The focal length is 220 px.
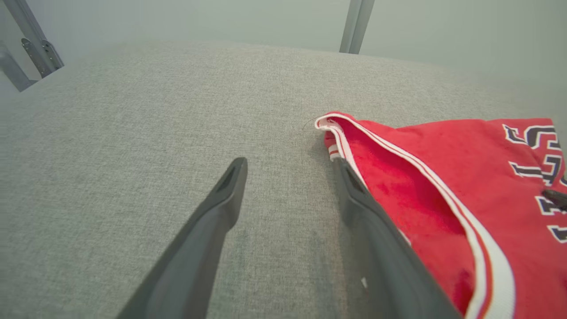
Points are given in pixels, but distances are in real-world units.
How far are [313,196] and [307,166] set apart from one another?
28 mm

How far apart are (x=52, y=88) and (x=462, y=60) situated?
1.012m

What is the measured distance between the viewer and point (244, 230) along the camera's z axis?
0.462ft

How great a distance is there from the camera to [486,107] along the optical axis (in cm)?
26.3

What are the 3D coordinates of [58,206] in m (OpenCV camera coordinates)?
(-0.159, 0.039, 0.143)

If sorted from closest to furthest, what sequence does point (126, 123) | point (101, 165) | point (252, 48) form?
point (101, 165), point (126, 123), point (252, 48)

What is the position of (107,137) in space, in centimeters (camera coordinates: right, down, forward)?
(-15.8, -1.2, 18.7)

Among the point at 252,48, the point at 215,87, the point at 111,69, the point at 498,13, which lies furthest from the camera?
the point at 498,13

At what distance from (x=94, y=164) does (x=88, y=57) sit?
0.261 metres

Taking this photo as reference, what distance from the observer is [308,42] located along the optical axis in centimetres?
67.2

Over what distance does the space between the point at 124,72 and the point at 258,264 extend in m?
0.291

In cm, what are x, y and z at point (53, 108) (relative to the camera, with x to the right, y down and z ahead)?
(-24.6, -4.4, 21.5)

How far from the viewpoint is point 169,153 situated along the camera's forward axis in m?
0.179

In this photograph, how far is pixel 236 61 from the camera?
0.308 metres

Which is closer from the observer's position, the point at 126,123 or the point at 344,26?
the point at 126,123

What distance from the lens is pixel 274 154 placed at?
0.185 metres

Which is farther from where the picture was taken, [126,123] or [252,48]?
[252,48]

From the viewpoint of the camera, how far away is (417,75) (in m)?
0.324

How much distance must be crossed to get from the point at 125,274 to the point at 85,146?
0.123 metres

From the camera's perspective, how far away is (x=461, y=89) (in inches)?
11.64

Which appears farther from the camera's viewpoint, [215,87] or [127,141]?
[215,87]

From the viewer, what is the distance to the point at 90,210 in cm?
14.2
